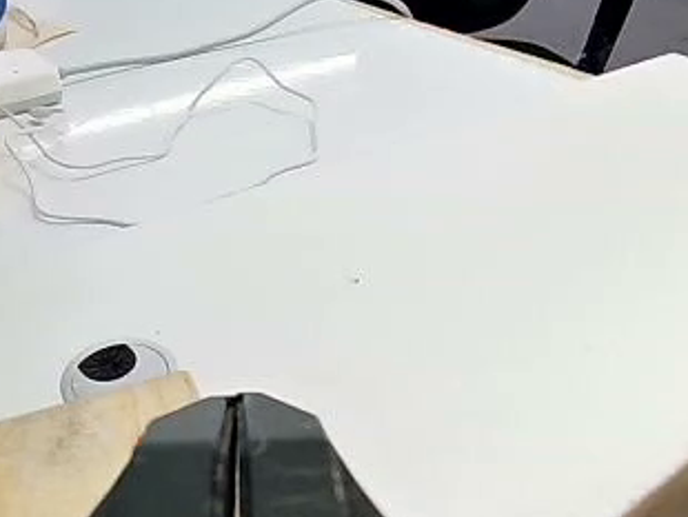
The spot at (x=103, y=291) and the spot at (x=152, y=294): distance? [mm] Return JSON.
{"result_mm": 27}
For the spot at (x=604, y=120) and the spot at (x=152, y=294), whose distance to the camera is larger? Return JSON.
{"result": "spot at (x=604, y=120)"}
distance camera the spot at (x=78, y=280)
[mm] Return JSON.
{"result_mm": 359}
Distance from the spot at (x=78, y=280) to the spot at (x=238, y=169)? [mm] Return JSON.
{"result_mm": 154}
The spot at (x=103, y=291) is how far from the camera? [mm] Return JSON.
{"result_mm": 351}
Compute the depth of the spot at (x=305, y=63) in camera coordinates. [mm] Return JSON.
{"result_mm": 638}
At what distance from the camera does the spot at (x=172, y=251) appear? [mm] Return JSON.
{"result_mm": 387}
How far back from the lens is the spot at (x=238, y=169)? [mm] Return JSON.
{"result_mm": 474}
